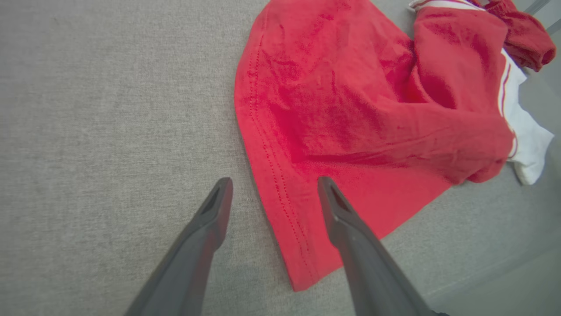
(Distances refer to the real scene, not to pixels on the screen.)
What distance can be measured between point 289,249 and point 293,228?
0.040 feet

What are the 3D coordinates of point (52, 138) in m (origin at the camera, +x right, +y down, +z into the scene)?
(-0.138, -0.009, 0.128)

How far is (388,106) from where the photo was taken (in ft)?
0.43

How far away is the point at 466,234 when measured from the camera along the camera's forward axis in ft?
0.60

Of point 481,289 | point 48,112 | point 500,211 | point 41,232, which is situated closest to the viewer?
point 41,232

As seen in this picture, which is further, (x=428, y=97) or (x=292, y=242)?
(x=428, y=97)

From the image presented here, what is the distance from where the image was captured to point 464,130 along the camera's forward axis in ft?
0.48

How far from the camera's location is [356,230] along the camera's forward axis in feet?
0.24

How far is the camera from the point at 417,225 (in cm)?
17.2

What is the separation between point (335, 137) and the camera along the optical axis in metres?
0.14

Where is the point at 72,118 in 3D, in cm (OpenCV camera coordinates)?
(-13.1, -2.2, 13.5)

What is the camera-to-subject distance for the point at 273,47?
0.526 feet

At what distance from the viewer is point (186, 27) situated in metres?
0.19

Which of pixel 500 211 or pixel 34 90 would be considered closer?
pixel 34 90

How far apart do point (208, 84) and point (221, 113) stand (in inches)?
1.08

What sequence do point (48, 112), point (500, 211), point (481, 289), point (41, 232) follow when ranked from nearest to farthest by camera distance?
point (41, 232) → point (48, 112) → point (481, 289) → point (500, 211)

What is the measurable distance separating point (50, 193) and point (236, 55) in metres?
0.16

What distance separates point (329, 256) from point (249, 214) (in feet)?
0.20

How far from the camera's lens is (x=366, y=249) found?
0.07 metres

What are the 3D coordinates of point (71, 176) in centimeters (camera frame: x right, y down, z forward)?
(-12.0, 1.4, 12.3)

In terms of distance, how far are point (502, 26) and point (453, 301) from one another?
30.3cm

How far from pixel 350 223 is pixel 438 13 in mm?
296

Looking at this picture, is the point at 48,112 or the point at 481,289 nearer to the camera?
the point at 48,112
